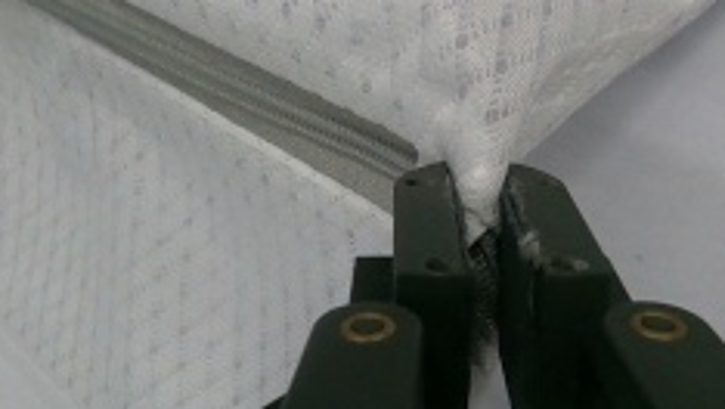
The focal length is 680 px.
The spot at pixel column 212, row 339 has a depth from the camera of 14.3 centimetres.
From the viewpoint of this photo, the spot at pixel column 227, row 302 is 14.3 centimetres away.
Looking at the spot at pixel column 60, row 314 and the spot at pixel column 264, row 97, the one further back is the spot at pixel column 60, row 314.
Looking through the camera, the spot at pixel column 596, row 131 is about 13.8 centimetres away.
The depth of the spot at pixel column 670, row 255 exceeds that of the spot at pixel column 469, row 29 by 2.3 centimetres.
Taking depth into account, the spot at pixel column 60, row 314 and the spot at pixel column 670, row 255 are 14.0 centimetres apart.
